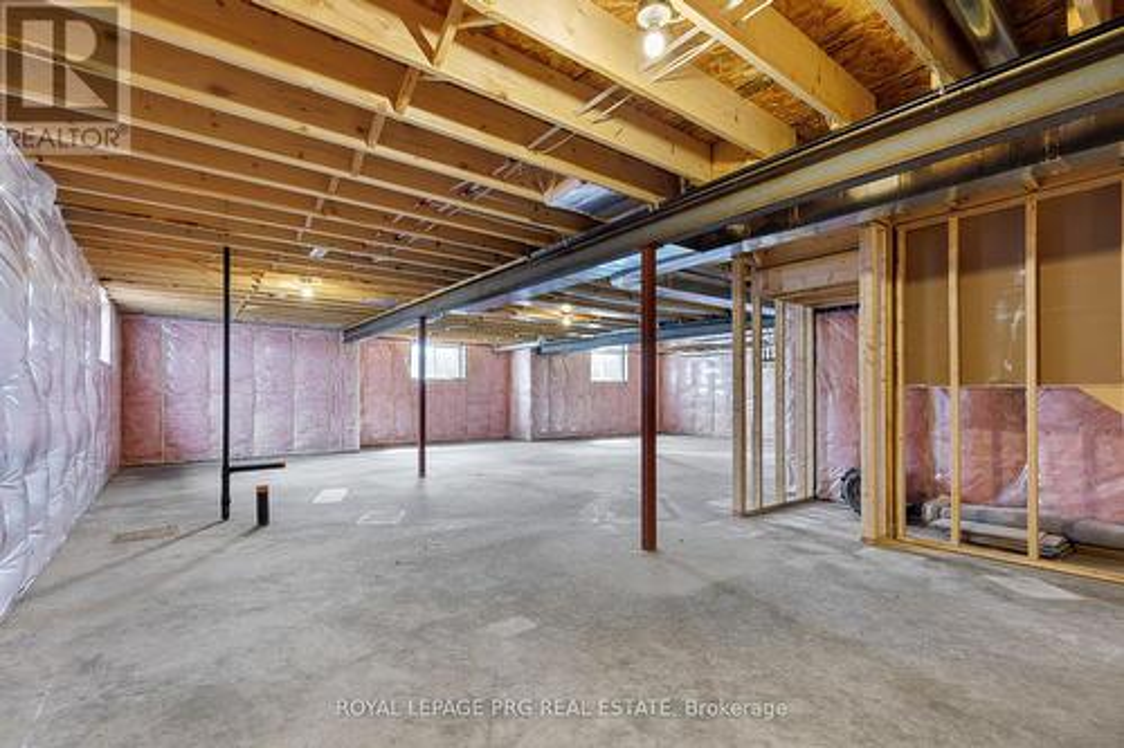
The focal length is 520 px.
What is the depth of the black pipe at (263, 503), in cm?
440.6
